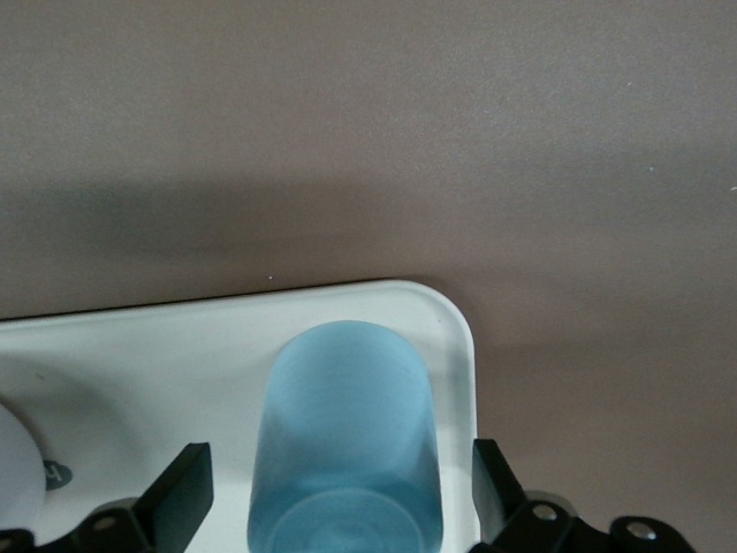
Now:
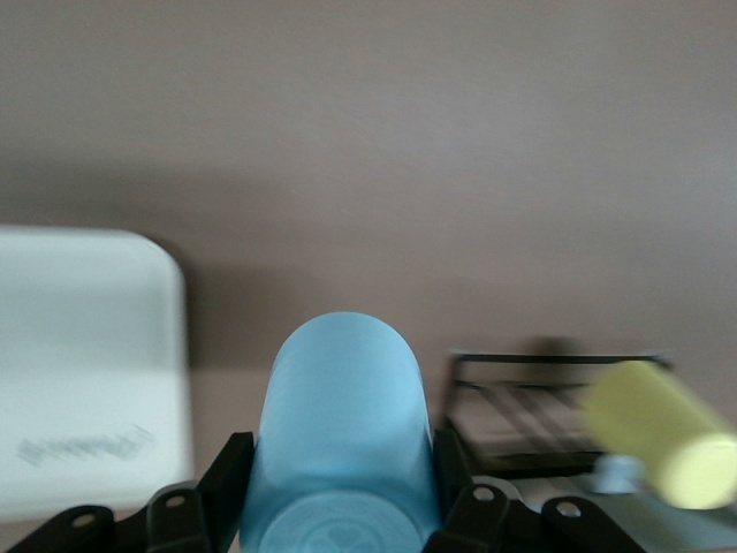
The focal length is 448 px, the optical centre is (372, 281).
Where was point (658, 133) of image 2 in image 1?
out of view
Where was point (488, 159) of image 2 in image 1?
out of view
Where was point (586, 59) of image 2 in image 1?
out of view
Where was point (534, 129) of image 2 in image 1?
out of view
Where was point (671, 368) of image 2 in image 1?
out of view
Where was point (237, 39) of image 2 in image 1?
out of view
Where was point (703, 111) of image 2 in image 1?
out of view
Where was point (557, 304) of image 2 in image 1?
out of view
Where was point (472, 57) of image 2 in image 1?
out of view
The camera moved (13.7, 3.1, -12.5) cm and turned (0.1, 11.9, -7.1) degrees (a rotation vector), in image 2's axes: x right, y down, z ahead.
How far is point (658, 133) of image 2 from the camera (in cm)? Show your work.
In image 1: out of view, so can't triangulate
Estimated depth ≈ 38.9 cm
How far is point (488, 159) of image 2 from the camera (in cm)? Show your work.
In image 1: out of view, so can't triangulate
Estimated depth ≈ 36.1 cm
